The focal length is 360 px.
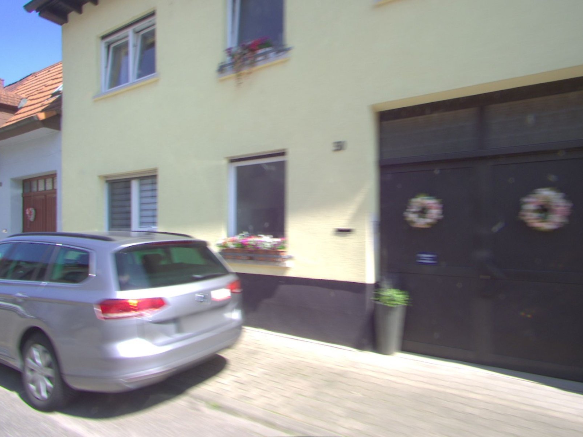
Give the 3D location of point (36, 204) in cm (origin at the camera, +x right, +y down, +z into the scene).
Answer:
(-695, -35, 1003)

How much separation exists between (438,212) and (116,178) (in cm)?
653

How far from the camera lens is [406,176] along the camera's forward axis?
4.43 meters

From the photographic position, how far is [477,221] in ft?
13.1

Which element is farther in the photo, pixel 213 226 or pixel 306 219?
pixel 213 226

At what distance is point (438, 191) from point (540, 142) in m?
1.12

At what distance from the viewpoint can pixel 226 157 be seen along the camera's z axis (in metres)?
5.83

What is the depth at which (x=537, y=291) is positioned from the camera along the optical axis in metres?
3.67

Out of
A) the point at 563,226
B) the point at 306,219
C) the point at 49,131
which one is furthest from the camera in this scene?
the point at 49,131

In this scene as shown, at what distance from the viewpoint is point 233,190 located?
5.93 m

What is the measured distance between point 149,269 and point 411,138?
409 centimetres

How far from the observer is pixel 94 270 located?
3008 mm

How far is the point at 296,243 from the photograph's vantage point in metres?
5.05

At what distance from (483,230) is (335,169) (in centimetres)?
192

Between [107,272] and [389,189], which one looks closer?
[107,272]

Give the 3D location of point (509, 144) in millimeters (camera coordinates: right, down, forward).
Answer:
(2417, -790, 3889)

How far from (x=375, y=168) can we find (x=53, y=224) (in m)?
8.84

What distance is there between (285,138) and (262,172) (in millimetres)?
1700

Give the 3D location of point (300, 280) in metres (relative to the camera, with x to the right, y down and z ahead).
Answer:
(0.13, 0.83, 4.95)

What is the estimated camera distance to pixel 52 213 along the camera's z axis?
952cm

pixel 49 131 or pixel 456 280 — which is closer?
pixel 456 280

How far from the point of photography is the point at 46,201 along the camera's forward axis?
9.72 m

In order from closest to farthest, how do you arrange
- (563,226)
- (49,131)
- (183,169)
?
(563,226) < (183,169) < (49,131)
